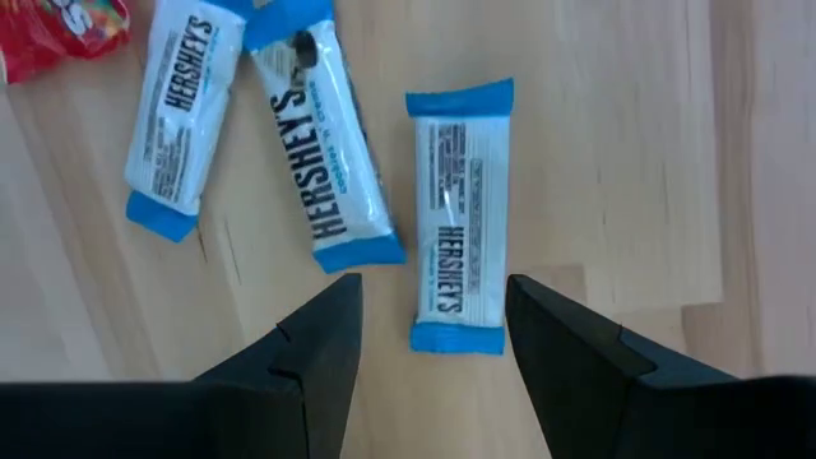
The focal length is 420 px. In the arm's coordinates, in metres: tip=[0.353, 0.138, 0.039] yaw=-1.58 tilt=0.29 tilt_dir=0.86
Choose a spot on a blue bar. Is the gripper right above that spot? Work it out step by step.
Blue bar: pixel (458, 216)
Spot straight below the gripper: (458, 265)
Error right in the picture: about -0.001 m
Error up in the picture: about 0.016 m
Picture right, in the arm's axes = (cos(yaw), sin(yaw)) = (cos(-1.58), sin(-1.58)) = (-0.009, -1.000)
Picture up, in the arm's axes = (-sin(yaw), cos(yaw)) = (1.000, -0.009)
Move = error right * picture right + error up * picture up = -0.001 * (-0.009, -1.000) + 0.016 * (1.000, -0.009) = (0.016, 0.001) m
Target = tip + move = (0.353, 0.138) + (0.016, 0.001) = (0.369, 0.139) m
Length of the move = sqrt(0.016^2 + 0.001^2) = 0.016 m
Lined up (within 0.02 m)? 0.016 < 0.02, so yes
